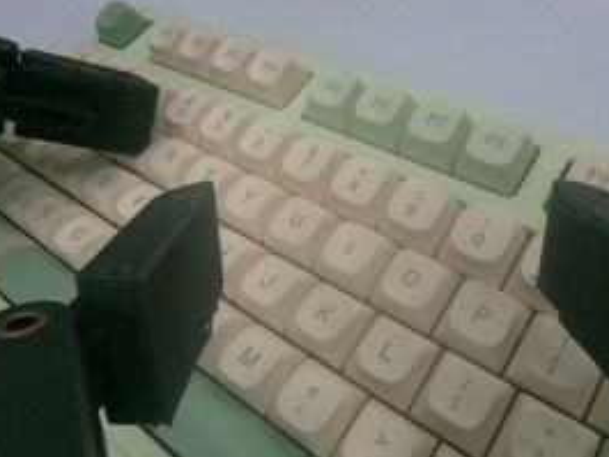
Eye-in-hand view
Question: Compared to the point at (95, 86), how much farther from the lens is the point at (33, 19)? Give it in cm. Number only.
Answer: 16.7

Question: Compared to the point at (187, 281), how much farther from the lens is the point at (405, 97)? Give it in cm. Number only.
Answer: 6.5

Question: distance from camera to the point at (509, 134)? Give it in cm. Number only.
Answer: 13.3

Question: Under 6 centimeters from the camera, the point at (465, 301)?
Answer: no

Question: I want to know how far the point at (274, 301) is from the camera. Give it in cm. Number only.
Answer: 13.2

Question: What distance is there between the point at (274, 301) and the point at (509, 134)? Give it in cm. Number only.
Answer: 7.8

